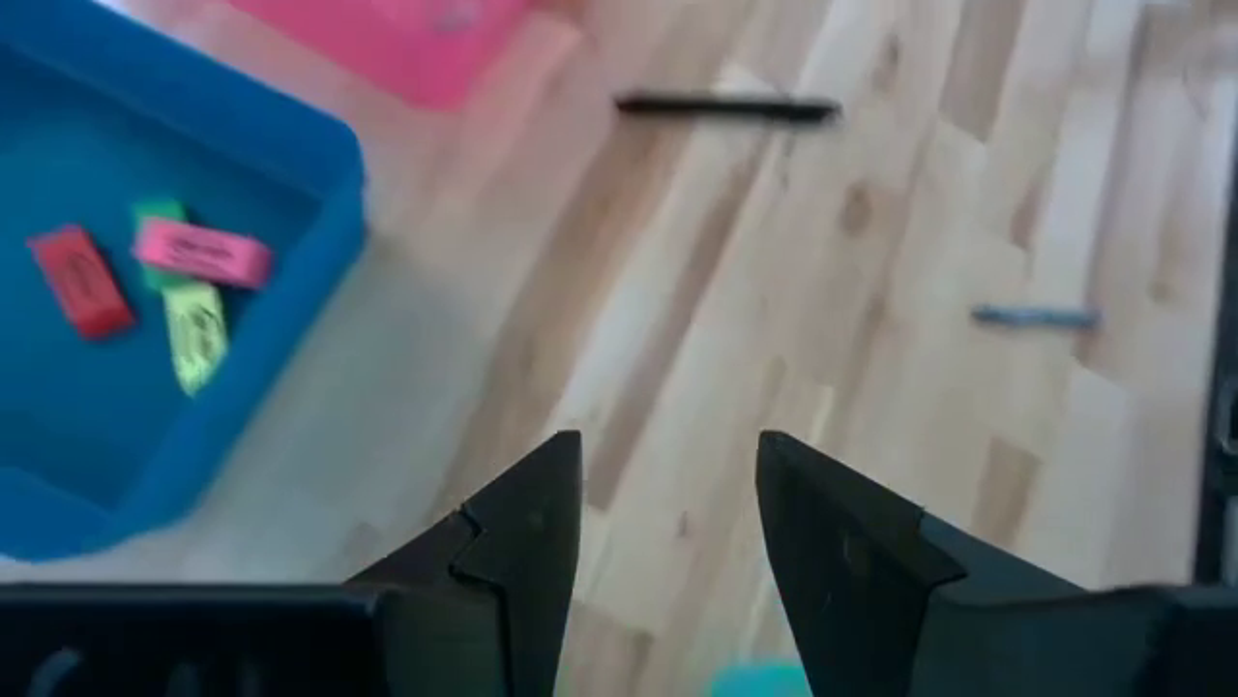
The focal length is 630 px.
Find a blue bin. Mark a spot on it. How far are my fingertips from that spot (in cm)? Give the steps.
Where the fingertips would meet: pixel (681, 464), depth ≈ 11.0 cm
Blue bin: pixel (136, 124), depth ≈ 30.3 cm
Forward = object depth - fingertip depth = 30.3 - 11.0 = 19.3 cm
Right of the fingertips ≈ -24.8 cm
Down from the fingertips ≈ -13.1 cm
Distance = √(forward² + right² + down²) = √(19.3² + (-24.8)² + (-13.1)²) = 34.0 cm
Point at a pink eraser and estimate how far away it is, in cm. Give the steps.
Pixel: (213, 254)
Edges: (197, 277), (208, 228)
Apparent size = √((208 - 197)² + (277 - 228)²) = 50 px
Physical size ≈ 2.3 cm
Distance from the camera = focal length × physical size / apparent size = 630 × 2.3 / 50 = 29.0 cm
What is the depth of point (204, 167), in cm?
30.4
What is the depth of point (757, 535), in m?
0.309
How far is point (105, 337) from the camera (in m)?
0.274
